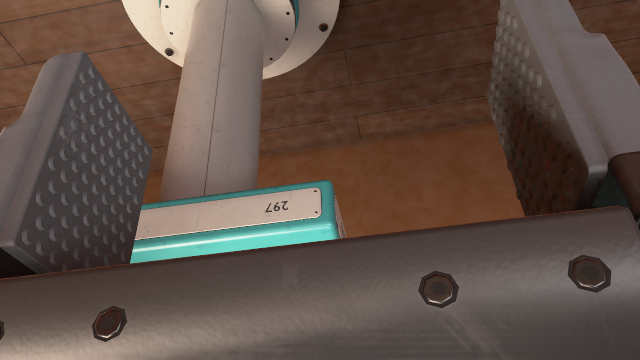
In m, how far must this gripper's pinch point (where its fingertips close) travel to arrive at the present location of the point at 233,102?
0.846

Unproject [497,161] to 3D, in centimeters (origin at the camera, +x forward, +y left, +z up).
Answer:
(162.1, -56.4, 5.9)

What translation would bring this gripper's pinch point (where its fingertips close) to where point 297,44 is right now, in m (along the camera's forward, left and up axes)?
(1.255, 0.056, 0.342)

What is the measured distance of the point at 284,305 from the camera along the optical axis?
65mm

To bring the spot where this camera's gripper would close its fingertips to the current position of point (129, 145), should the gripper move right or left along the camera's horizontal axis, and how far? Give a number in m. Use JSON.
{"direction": "left", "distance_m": 0.045}

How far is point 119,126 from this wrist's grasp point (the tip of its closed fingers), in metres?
0.048

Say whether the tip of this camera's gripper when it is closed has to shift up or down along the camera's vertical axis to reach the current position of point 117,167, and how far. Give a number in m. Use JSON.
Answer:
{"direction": "down", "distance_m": 0.023}

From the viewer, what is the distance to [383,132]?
5.753 ft

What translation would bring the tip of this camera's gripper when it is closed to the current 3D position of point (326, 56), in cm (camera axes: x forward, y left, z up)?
(135.0, -2.4, 33.2)

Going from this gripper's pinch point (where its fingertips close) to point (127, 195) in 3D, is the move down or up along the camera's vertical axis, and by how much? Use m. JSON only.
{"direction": "down", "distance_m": 0.030}

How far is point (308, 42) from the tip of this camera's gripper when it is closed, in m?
1.298

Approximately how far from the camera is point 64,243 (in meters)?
0.102

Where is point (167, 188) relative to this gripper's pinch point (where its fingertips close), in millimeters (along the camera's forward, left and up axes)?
(717, 248, -40)

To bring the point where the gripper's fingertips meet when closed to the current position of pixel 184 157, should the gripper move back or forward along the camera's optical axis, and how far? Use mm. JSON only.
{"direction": "forward", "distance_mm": 737}

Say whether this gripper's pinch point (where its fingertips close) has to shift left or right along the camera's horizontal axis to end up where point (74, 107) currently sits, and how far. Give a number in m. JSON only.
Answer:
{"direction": "left", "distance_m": 0.049}

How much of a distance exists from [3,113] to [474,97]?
4.914 feet

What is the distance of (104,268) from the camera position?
0.241 feet

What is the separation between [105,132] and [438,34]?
4.655ft

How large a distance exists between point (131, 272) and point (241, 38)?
105.1 cm

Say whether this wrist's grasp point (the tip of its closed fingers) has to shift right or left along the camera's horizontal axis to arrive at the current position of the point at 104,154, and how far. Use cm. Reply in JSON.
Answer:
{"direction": "left", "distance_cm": 4.6}
